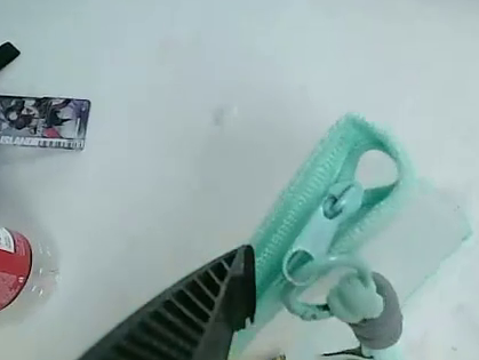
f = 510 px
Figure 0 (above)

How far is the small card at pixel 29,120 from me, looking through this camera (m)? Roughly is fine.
0.47 m
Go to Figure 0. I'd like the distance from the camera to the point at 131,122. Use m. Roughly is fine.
0.46 m
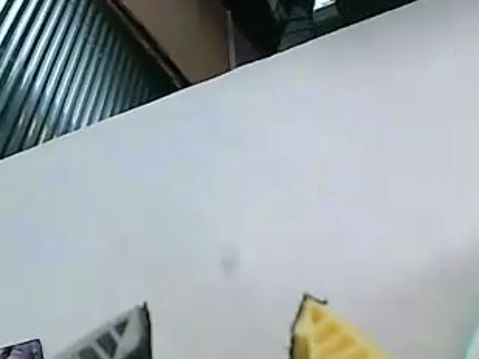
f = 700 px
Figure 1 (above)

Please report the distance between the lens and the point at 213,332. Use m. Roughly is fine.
0.38 m
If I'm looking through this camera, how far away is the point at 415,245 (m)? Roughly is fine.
0.37 m
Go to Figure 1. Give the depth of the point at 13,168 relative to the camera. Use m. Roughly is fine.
0.60 m
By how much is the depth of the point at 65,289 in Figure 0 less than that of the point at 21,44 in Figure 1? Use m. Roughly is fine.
0.56 m
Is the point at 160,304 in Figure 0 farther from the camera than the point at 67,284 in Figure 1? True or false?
false
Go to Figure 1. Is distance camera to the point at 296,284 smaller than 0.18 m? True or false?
false
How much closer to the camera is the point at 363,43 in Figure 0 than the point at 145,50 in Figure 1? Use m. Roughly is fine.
0.72 m
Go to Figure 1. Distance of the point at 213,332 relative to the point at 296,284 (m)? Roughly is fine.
0.05 m
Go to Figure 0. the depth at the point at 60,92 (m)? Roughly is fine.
0.50 m
